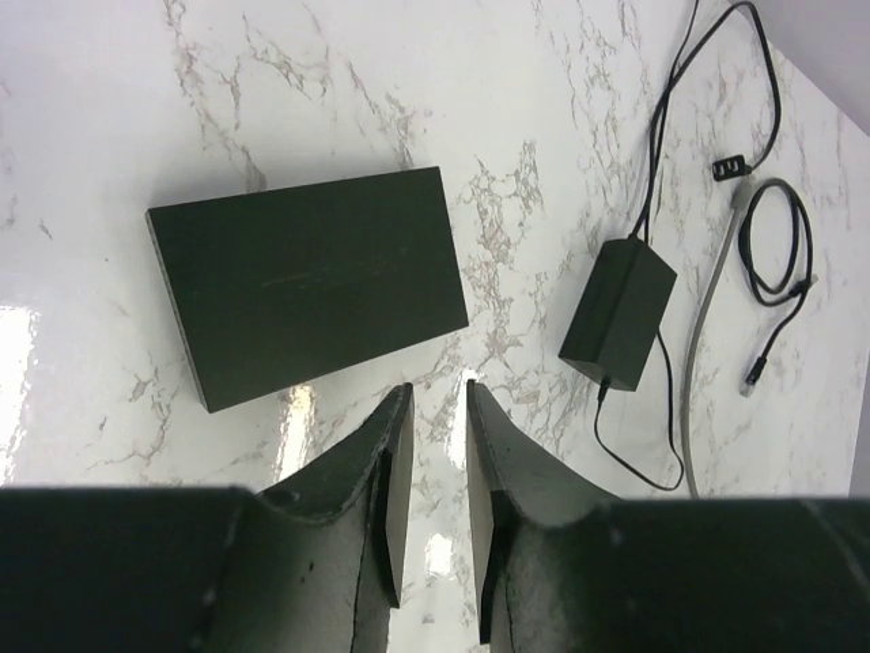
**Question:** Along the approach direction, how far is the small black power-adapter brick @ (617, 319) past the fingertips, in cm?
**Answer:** 17.5 cm ahead.

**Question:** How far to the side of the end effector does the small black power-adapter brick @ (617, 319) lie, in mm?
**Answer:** Just about 131 mm to the right.

